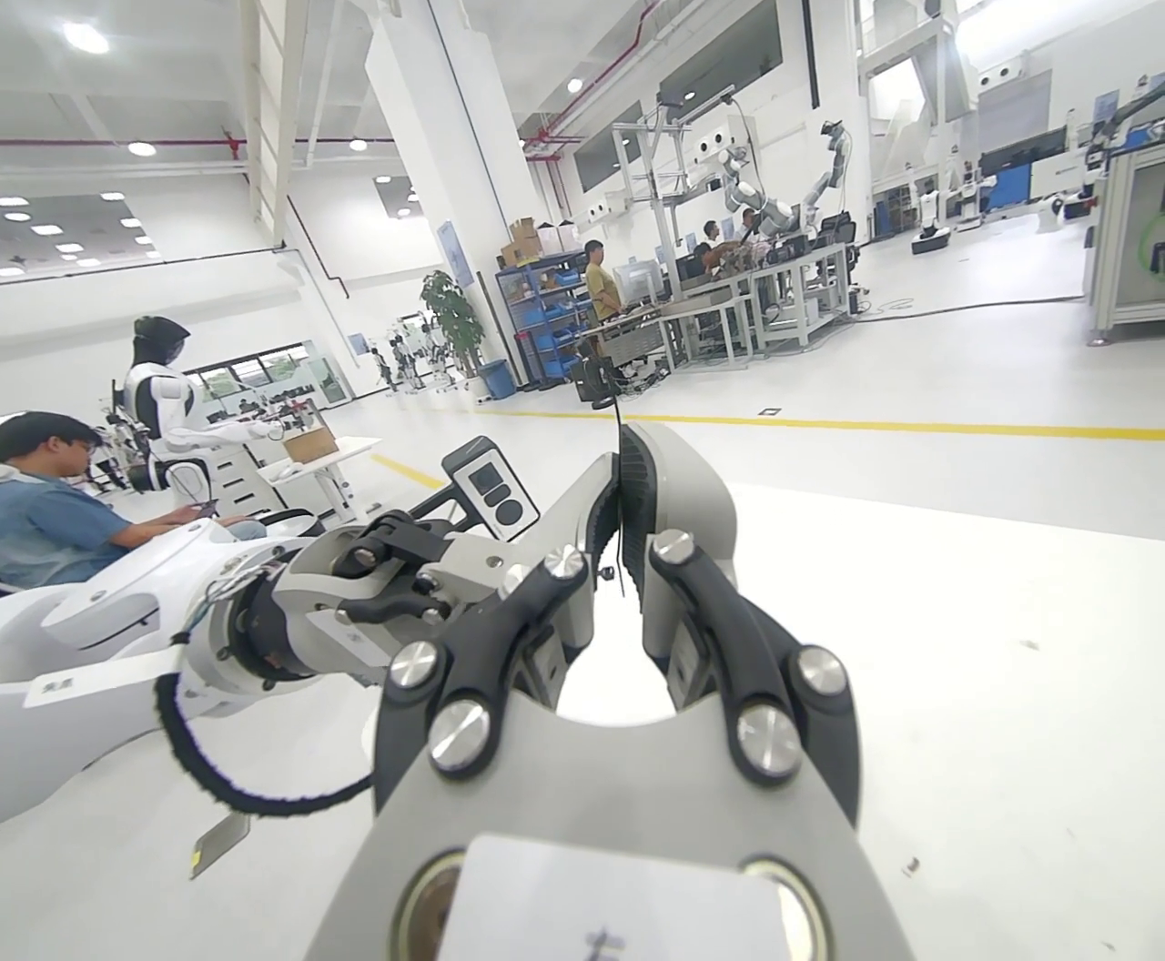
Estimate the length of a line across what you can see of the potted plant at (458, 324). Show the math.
Physical size: about 128.3 cm
Endpoints: (431, 274), (479, 363)
Size in the image = sqrt((479 - 431)^2 + (363 - 274)^2) = 101 px
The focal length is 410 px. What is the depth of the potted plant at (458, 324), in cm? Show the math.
Depth = focal length * physical size / size in the image = 410 * 128.3 / 101 = 520.8 cm
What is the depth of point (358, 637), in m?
0.168
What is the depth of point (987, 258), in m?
4.371
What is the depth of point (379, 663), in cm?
17.5
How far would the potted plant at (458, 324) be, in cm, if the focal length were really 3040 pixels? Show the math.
Depth = focal length * physical size / size in the image = 3040 * 128.3 / 101 = 3861.7 cm
